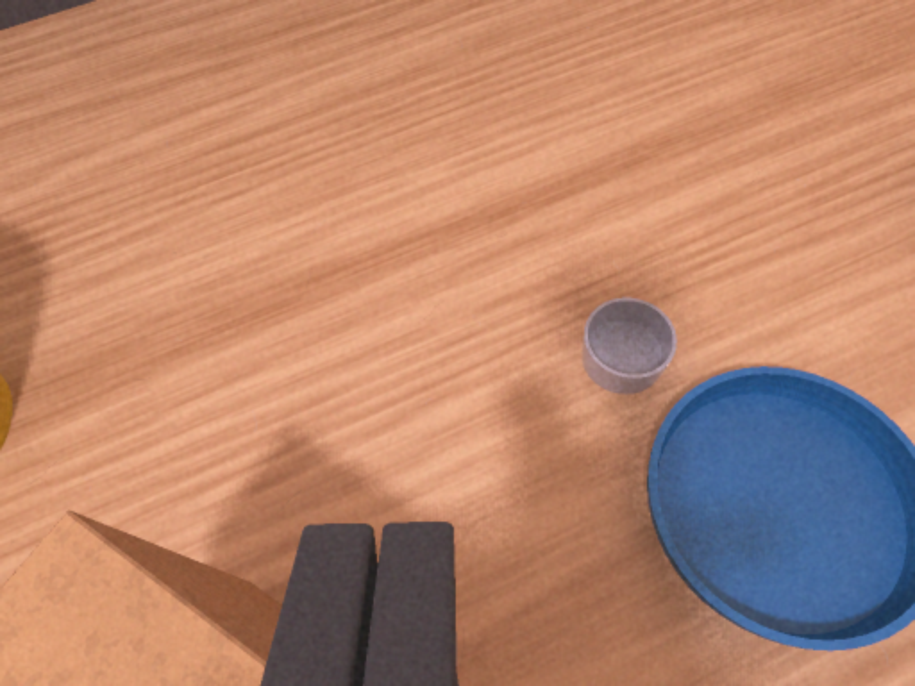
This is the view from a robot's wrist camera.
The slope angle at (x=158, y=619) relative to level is 0 degrees.
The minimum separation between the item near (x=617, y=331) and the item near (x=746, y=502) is 1.4cm.
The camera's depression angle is 62 degrees.
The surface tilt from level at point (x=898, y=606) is 79 degrees.
